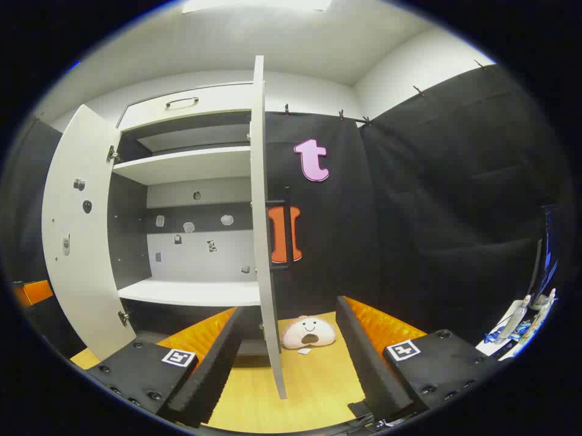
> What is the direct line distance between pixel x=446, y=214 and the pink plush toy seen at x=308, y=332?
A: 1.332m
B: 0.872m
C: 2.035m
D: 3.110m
B
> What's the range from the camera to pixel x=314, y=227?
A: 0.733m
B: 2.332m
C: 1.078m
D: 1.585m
C
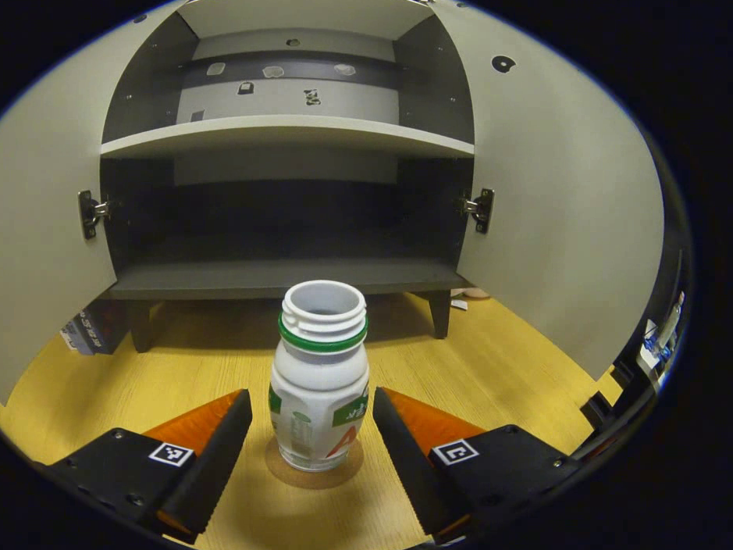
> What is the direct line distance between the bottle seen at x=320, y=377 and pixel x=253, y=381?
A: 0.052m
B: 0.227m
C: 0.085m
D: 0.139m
B
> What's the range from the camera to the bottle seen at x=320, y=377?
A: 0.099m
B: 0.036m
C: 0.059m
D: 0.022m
A
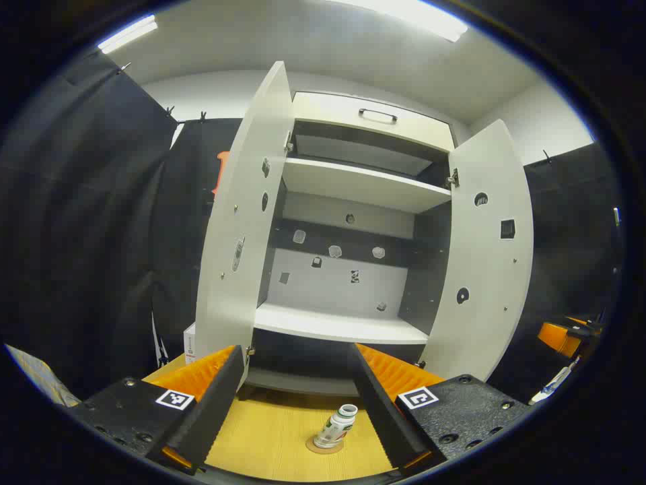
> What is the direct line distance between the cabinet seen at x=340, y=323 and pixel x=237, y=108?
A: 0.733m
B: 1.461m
B
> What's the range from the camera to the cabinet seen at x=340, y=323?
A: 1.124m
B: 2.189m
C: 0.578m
C
